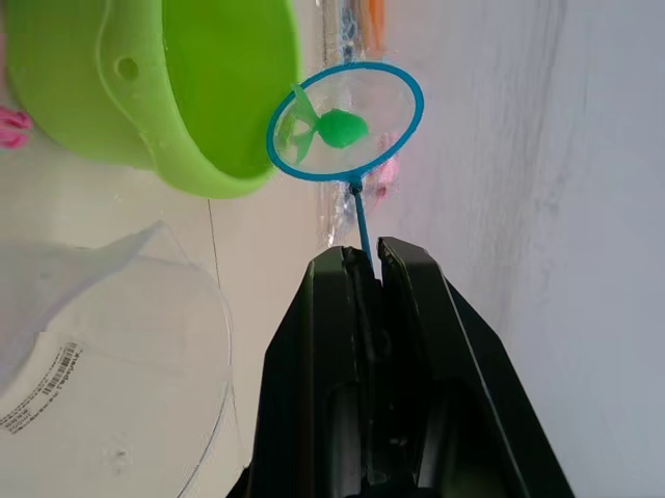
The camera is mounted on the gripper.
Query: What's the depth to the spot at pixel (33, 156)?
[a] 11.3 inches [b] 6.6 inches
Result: b
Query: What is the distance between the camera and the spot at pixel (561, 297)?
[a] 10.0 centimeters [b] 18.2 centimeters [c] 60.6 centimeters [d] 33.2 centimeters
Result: c
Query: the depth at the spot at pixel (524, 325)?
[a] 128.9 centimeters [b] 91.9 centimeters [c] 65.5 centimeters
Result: c
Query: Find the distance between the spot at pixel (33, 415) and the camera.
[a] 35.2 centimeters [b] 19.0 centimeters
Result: b
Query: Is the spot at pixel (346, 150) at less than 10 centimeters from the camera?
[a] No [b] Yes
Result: a
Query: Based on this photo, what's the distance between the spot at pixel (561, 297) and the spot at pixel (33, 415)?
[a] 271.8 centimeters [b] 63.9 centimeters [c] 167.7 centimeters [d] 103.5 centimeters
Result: b
